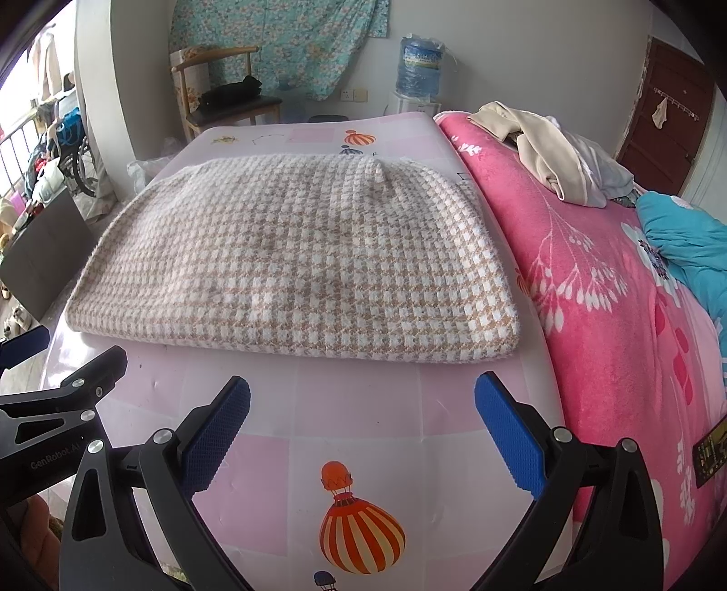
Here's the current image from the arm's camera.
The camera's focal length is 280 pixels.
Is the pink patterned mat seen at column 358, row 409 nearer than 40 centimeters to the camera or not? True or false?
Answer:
true
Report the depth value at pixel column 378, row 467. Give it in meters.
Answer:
I'd estimate 0.177 meters.
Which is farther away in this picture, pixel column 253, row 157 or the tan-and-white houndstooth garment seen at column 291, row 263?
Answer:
Pixel column 253, row 157 is deeper.
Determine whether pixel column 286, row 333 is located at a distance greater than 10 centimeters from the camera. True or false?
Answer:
true
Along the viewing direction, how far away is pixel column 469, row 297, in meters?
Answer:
0.228 meters, roughly.
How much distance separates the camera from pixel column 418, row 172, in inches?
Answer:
13.2 inches or so.
